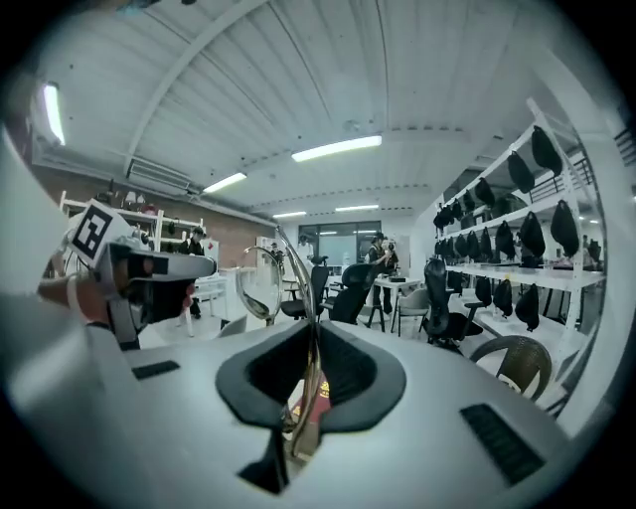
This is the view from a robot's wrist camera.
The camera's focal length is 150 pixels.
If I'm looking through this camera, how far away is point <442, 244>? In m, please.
The camera is 1.691 m from point <442, 244>.

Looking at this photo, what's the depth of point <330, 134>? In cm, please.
It's about 185.4 cm away.

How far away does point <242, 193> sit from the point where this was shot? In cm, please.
Around 374.0 cm.

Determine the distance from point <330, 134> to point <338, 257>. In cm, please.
My estimate is 365.2 cm.

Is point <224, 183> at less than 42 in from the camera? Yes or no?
No.

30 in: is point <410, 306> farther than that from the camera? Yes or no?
Yes.

